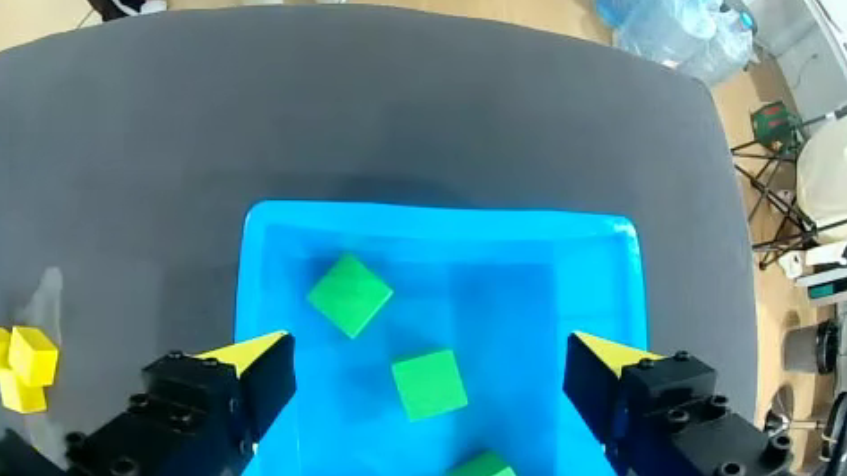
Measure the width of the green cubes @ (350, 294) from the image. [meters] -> 0.030 meters.
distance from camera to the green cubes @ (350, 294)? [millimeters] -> 169 millimeters.
